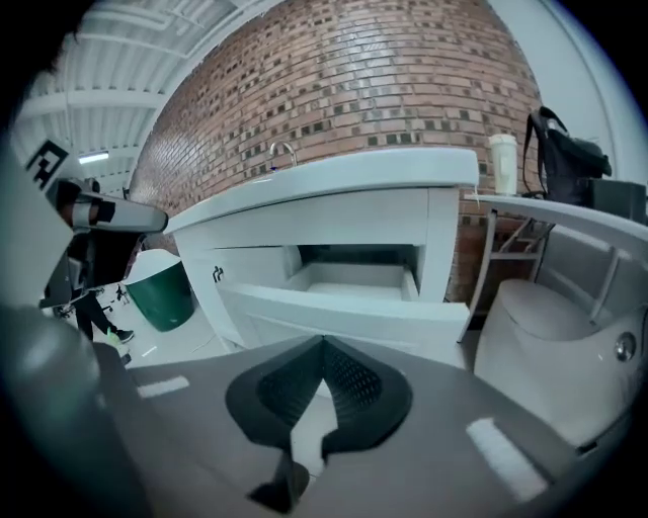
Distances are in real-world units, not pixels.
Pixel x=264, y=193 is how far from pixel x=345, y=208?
14.7 cm.
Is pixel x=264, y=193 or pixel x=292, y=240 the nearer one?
Pixel x=264, y=193.
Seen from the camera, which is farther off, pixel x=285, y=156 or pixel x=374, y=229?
Pixel x=285, y=156.
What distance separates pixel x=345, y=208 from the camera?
24.6 cm.
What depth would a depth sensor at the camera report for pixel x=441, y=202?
19.3 cm.
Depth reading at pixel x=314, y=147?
64.4 cm.
